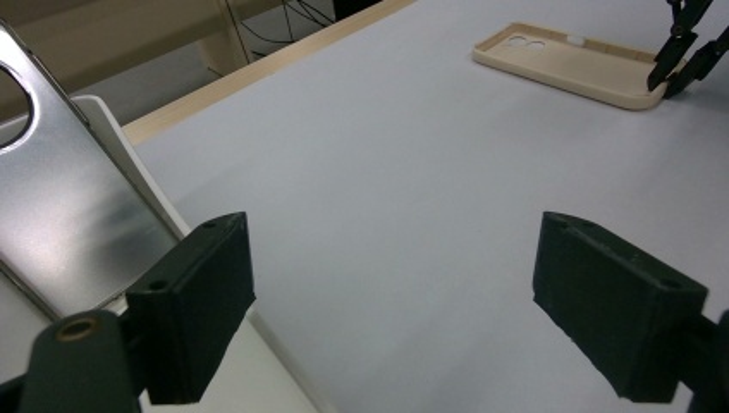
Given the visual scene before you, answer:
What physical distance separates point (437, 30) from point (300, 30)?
1937 mm

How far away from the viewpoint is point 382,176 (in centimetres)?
27.8

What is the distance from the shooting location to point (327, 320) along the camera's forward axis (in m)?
0.203

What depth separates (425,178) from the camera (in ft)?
0.890

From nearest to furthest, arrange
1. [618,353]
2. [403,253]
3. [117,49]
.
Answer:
[618,353] < [403,253] < [117,49]

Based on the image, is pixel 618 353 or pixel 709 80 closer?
pixel 618 353

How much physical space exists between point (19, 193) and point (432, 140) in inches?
10.54

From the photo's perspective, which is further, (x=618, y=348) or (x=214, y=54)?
(x=214, y=54)

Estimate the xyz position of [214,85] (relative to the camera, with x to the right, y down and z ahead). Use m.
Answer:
(-0.190, -0.155, 0.472)

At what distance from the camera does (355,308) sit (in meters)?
0.206

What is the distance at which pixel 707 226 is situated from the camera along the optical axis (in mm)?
212

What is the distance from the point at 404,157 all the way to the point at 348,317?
0.451 ft

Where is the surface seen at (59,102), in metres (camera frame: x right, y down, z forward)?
(-0.174, -0.060, 0.211)

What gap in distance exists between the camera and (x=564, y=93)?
12.60 inches

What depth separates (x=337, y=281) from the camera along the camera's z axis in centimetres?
22.0

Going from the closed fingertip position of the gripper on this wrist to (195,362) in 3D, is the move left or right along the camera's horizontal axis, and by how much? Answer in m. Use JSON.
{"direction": "left", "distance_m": 0.041}

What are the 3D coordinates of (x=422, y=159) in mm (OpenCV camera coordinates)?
(45, -37, 286)

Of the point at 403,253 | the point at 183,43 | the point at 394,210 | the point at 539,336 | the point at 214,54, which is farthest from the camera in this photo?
the point at 214,54

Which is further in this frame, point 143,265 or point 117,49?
point 117,49

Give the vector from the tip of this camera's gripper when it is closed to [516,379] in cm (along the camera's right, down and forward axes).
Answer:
(6.1, 7.2, 5.7)

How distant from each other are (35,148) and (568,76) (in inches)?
15.65

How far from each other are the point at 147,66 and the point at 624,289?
8.948 feet

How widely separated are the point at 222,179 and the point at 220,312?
23.9 centimetres

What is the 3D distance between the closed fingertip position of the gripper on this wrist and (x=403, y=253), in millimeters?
117

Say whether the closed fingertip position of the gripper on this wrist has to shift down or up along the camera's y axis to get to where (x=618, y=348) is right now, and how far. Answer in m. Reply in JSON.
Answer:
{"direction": "down", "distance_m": 0.020}

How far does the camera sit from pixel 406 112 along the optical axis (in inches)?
13.11

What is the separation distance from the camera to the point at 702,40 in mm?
345
